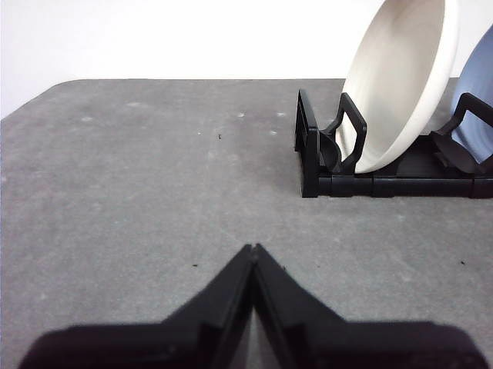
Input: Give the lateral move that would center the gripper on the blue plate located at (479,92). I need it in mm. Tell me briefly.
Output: For the blue plate located at (479,92): 267 millimeters right.
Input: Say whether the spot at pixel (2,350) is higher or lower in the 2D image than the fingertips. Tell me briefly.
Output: The spot at pixel (2,350) is lower in the 2D image.
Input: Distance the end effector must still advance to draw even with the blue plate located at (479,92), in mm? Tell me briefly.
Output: 321 millimeters forward.
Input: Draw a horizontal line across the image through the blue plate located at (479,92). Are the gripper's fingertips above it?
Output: No.
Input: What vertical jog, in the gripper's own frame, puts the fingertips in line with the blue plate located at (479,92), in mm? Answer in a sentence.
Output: Move 29 millimeters up.
